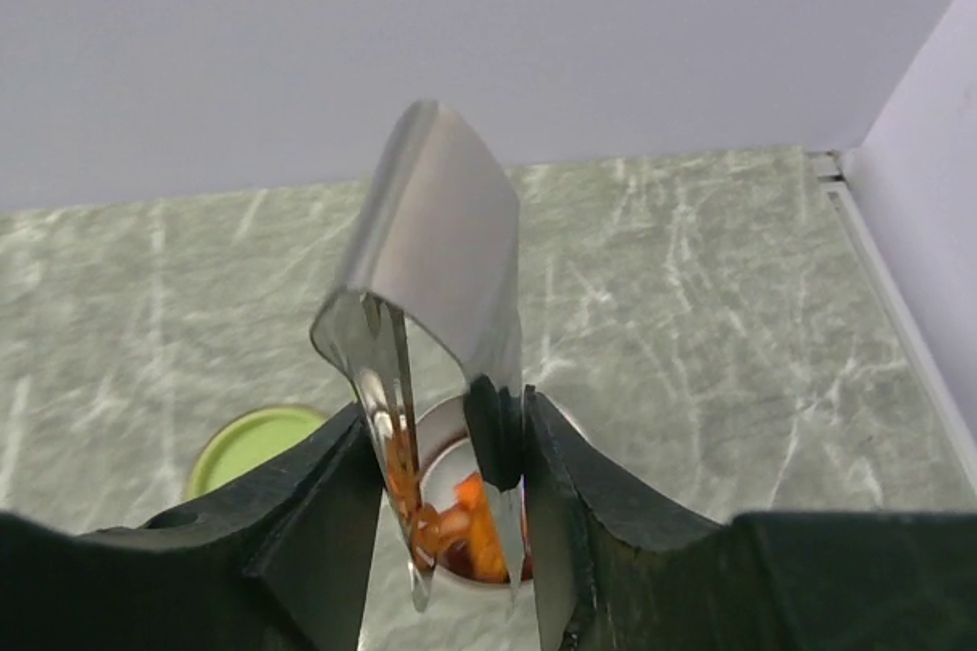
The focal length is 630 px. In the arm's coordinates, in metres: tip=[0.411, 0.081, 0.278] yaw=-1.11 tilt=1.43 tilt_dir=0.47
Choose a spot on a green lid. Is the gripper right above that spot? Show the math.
Green lid: at (257, 436)
Spot straight below the gripper: (452, 406)
Error right in the picture ≈ -0.158 m
Error up in the picture ≈ 0.096 m, after correcting for the viewing angle (in raw pixels, the point is below the landing spot)
Picture right, in the arm's axes = (cos(yaw), sin(yaw)) = (cos(-1.11), sin(-1.11)) = (0.445, -0.896)
Picture up, in the arm's axes = (-sin(yaw), cos(yaw)) = (0.896, 0.445)
Move = error right * picture right + error up * picture up = -0.158 * (0.445, -0.896) + 0.096 * (0.896, 0.445) = (0.016, 0.184) m
New position = tip + move = (0.411, 0.081) + (0.016, 0.184) = (0.427, 0.265) m
Length of the move = sqrt(0.016^2 + 0.184^2) = 0.185 m
Lined up (within 0.02 m)? 0.185 >= 0.02, so no
